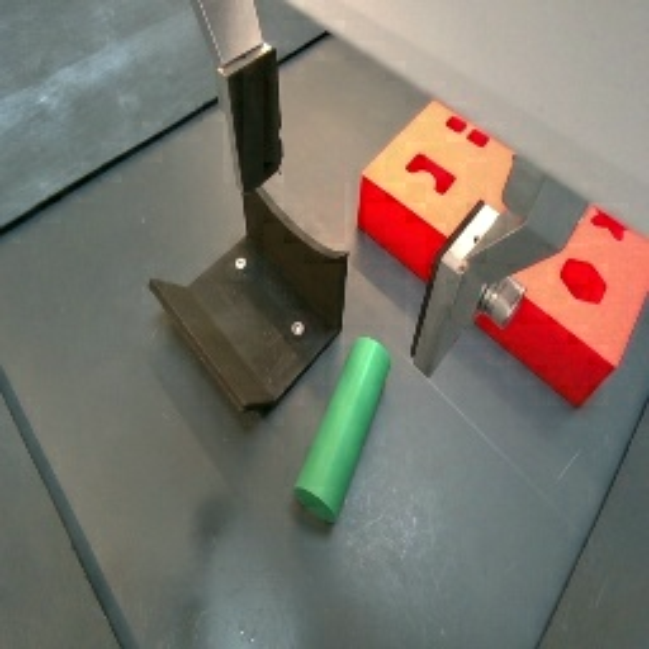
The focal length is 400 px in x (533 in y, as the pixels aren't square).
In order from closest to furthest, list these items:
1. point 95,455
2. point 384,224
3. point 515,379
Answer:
point 95,455
point 515,379
point 384,224

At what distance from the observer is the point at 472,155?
14.69 inches

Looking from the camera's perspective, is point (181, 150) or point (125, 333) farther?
point (181, 150)

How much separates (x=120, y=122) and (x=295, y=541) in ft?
1.240

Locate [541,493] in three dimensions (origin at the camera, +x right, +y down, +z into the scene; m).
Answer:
(0.162, 0.092, 0.284)

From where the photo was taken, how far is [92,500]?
10.85 inches

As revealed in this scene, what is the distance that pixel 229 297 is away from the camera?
1.139ft

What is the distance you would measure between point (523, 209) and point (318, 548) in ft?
0.742

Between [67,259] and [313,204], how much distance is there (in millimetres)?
241

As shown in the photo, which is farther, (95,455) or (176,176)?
(176,176)

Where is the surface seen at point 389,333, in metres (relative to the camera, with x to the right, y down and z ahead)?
(0.062, 0.006, 0.343)

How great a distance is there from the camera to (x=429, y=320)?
0.389 ft

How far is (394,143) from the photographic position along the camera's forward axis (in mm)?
380

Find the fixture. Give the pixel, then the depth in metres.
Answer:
[254,305], 0.344 metres

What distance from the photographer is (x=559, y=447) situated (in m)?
0.300

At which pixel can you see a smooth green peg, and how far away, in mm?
(343,427), 271 mm

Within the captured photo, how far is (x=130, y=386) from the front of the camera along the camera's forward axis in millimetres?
315

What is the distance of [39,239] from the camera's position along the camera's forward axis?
1.255ft

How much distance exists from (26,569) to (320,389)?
0.678 feet
